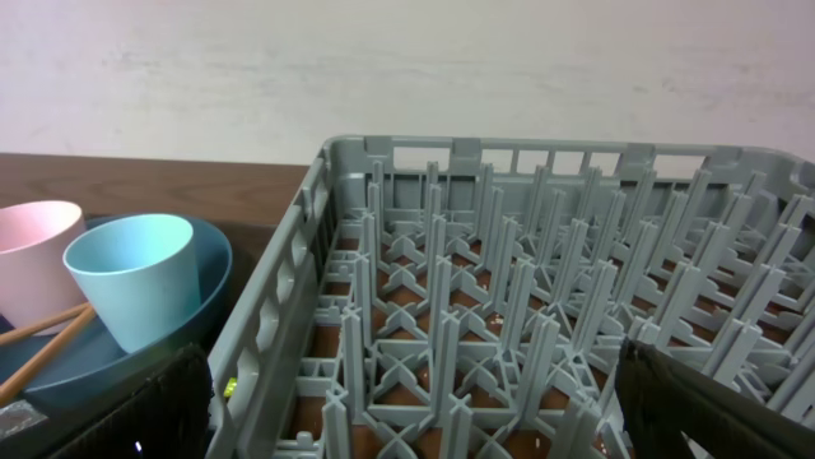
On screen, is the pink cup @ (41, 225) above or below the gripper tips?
The pink cup @ (41, 225) appears above the gripper tips in the image.

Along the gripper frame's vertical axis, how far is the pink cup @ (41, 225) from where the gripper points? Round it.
It's 6 cm down.

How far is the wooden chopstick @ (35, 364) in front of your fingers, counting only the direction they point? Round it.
That'd be 11 cm.

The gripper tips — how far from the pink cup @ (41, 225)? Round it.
It's 35 cm.

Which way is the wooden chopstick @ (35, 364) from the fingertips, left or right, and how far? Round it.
It's 21 cm left.

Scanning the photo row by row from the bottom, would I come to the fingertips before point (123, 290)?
Yes.

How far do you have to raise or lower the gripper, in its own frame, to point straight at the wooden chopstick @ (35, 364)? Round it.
Go 10 cm down.

